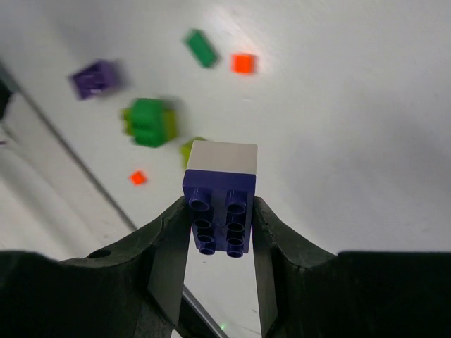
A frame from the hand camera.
[request] How far into the scene is the purple lego at pixel [97, 77], counting from the camera?
[reply] 0.306 m
[request] how big is the dark green square plastic brick at pixel [196, 41] lengthwise
[reply] 0.035 m
[request] Width of the dark green square plastic brick at pixel [196, 41] please.
[reply] 0.017 m
[request] I need the actual distance from the purple brick at pixel [220, 197] to the purple lego at pixel [97, 77], not the on-screen one.
[reply] 0.259 m
